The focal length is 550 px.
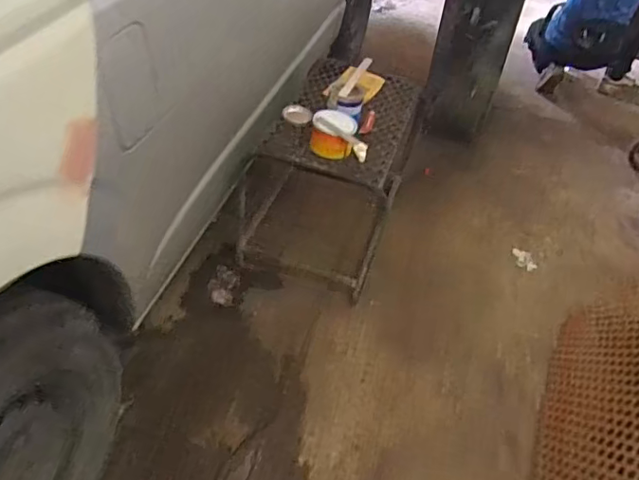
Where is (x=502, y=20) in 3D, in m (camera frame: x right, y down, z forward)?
(0.754, -0.903, 2.248)

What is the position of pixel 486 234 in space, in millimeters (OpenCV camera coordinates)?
(654, -20, 2137)

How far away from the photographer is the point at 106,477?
4.222 feet

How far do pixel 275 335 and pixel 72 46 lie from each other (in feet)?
3.601

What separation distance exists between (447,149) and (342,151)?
1.151 metres

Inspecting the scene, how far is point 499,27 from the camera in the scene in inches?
89.70

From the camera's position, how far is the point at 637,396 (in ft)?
4.251

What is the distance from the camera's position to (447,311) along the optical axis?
180.8cm

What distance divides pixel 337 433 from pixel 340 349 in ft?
0.893

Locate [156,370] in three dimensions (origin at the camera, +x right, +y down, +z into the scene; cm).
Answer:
(-46.0, 36.8, 154.5)

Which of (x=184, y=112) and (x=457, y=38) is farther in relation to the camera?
(x=457, y=38)

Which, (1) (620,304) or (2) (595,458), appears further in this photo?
(1) (620,304)

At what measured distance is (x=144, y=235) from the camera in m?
1.207

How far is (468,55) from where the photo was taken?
235.5 cm

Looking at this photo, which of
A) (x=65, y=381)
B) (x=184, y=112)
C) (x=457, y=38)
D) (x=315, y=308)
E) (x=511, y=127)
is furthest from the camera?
(x=511, y=127)

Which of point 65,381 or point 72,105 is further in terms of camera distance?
point 65,381

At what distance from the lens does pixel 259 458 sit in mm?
1432

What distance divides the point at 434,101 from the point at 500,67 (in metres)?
0.314

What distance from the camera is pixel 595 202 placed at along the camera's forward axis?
7.751 feet

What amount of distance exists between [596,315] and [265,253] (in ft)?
3.457

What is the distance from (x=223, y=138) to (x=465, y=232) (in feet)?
3.512

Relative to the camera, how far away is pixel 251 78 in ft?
5.368

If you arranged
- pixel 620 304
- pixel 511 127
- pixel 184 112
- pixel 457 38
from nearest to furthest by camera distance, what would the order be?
1. pixel 184 112
2. pixel 620 304
3. pixel 457 38
4. pixel 511 127
